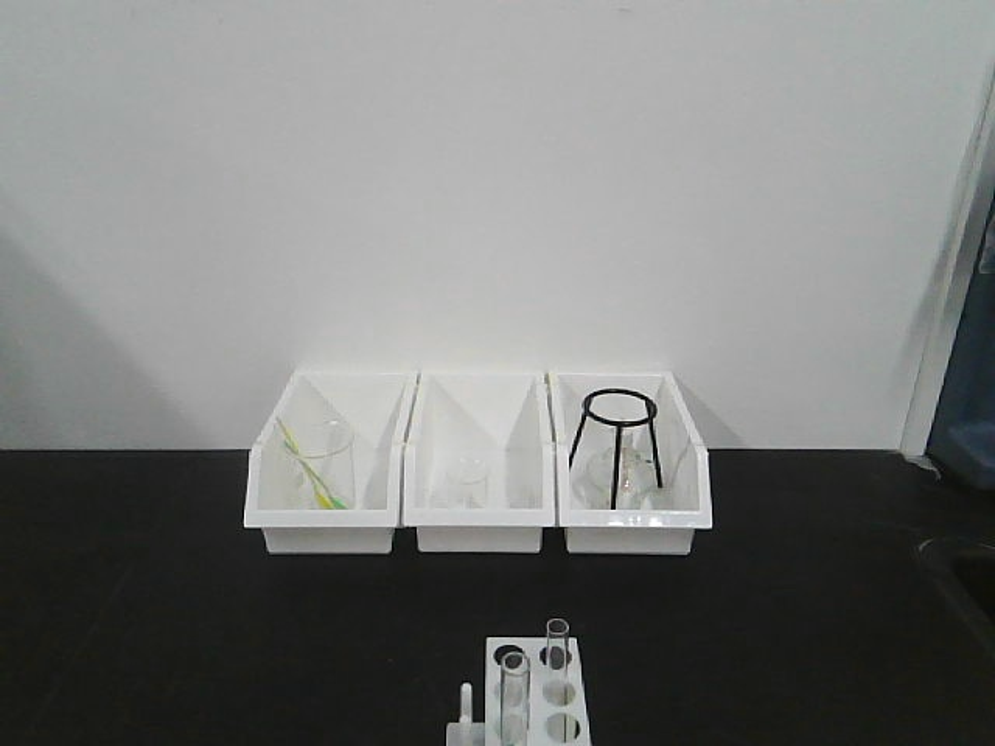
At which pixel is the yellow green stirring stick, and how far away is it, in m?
(322, 490), 0.863 m
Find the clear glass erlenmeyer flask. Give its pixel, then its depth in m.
(621, 476), 0.872 m
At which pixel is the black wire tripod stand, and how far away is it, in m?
(590, 415), 0.955 m
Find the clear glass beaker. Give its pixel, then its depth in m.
(328, 468), 0.935 m
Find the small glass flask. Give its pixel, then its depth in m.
(467, 488), 0.897 m
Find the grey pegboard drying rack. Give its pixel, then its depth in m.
(963, 443), 0.924 m
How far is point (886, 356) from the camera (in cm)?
95.1
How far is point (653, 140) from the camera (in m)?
0.844
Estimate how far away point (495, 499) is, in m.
0.898
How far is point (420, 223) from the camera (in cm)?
88.1
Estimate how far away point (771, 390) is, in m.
0.972
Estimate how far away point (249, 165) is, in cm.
85.9
